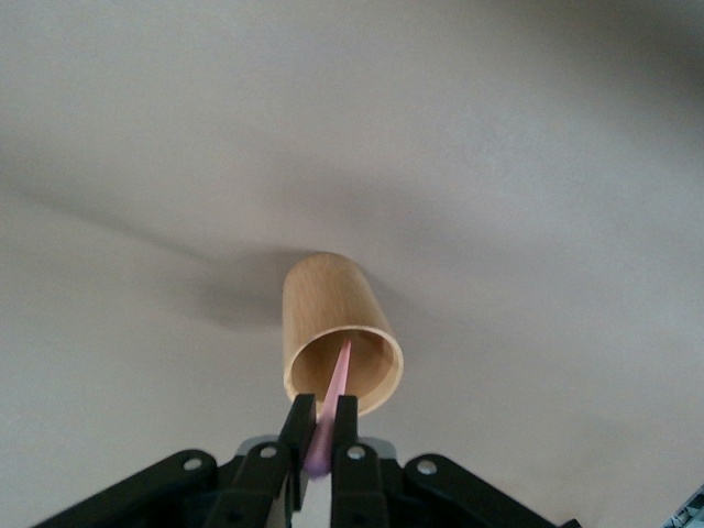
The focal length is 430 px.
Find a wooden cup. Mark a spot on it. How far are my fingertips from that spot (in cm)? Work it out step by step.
Where the fingertips would meet: at (326, 420), depth ≈ 16.4 cm
Wooden cup: at (331, 305), depth ≈ 30.7 cm
Ahead = object depth - fingertip depth = 30.7 - 16.4 = 14.3 cm
Right of the fingertips ≈ -0.6 cm
Down from the fingertips ≈ -3.1 cm
Straight-line distance = sqrt(ahead^2 + right^2 + down^2) = sqrt(14.3^2 + (-0.6)^2 + (-3.1)^2) = 14.6 cm
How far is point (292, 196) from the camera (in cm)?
36.2
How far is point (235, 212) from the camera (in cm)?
35.9
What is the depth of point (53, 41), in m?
0.290
